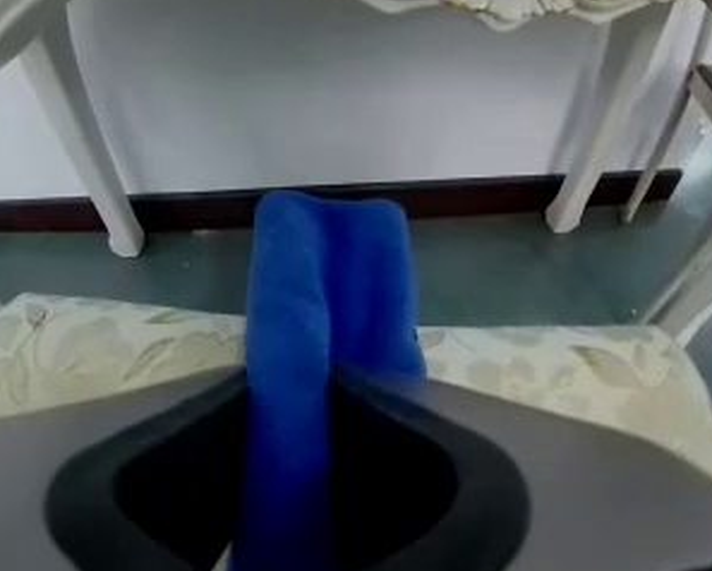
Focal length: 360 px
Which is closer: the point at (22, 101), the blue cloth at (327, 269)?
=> the blue cloth at (327, 269)
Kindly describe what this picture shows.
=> A gripper holds a soft blue item above a pale floral-patterned surface, with white furniture legs, a light wall and a greenish floor behind it.
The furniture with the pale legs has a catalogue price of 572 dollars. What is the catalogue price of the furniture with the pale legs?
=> 572 dollars
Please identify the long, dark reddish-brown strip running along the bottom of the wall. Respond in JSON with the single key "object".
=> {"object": "baseboard"}
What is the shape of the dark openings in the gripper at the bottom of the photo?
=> Each opening is roughly triangular with rounded corners.
